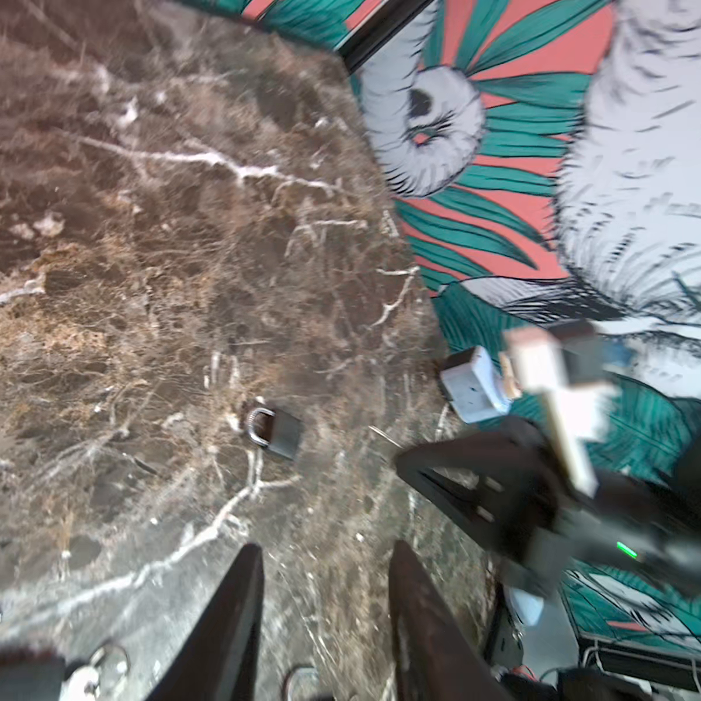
Please report the left/right offset of the tiny dark padlock @ <271, 427> from the gripper. Give it in mm.
Left: 35 mm
For this image, determine the depth of the tiny dark padlock @ <271, 427>. Give it in mm.
308 mm
